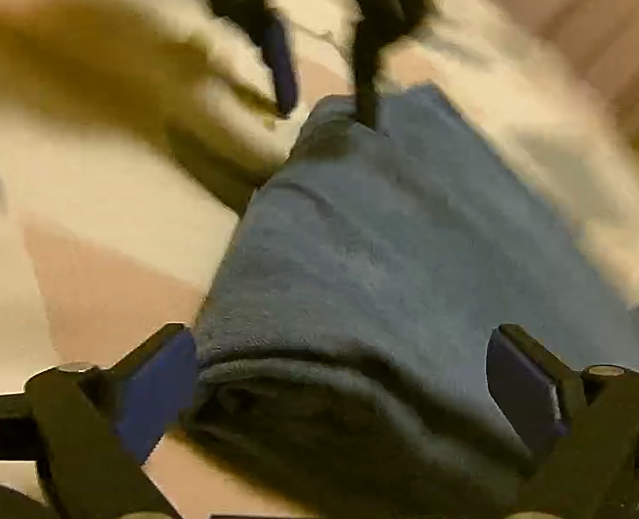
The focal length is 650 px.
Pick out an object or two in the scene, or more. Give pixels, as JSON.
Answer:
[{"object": "garment", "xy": [392, 244]}]

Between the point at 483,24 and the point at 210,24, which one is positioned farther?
the point at 483,24

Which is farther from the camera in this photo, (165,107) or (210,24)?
(210,24)

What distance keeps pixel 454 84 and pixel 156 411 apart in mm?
619

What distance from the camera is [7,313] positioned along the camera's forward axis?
0.151 metres

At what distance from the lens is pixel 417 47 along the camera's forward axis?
0.673 metres

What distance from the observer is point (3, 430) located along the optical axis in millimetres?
81

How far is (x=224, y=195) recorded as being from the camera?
10.14 inches

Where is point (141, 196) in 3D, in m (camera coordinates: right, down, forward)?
(-0.062, -0.021, 0.221)

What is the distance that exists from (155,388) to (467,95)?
0.612 m

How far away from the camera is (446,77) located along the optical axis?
2.167 feet

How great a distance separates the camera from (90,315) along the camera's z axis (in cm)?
17.3

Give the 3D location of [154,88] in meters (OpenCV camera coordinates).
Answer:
(-0.072, -0.073, 0.271)

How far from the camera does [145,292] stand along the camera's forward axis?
194 mm

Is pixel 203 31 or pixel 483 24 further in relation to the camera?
pixel 483 24

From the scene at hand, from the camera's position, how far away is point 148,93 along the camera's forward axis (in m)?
0.266

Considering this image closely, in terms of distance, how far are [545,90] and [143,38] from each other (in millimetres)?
590

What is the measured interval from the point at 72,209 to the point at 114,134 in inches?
2.00
